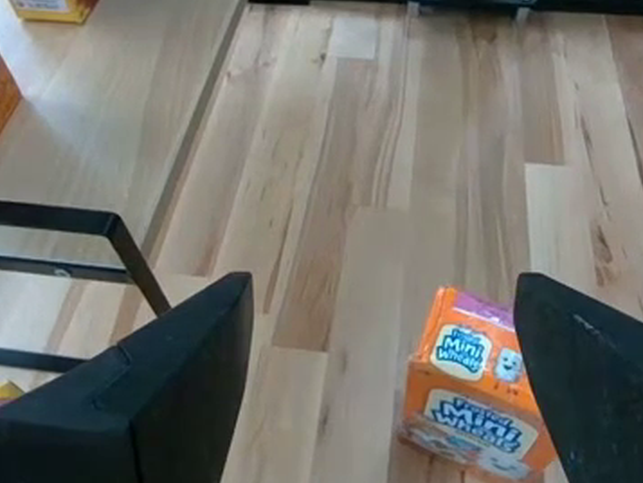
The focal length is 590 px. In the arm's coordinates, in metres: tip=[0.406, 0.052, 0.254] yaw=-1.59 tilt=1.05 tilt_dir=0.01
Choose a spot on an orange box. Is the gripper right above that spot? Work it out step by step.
Orange box: at (481, 381)
Spot straight below the gripper: below the image
Offset right in the image ≈ 0.039 m
Offset up in the image ≈ 0.042 m
Image right, in the arm's axes = (cos(yaw), sin(yaw)) = (cos(-1.59), sin(-1.59)) = (-0.019, -1.000)
Image up, in the arm's axes = (-sin(yaw), cos(yaw)) = (1.000, -0.019)
Move = offset right · image right + offset up · image up = 0.039 · (-0.019, -1.000) + 0.042 · (1.000, -0.019) = (0.041, -0.040) m
New position = tip + move = (0.406, 0.052) + (0.041, -0.040) = (0.447, 0.012) m
Length of the move = √(0.041² + (-0.040)²) = 0.057 m
Lined up (within 0.02 m)? 0.057 ≥ 0.02, so no
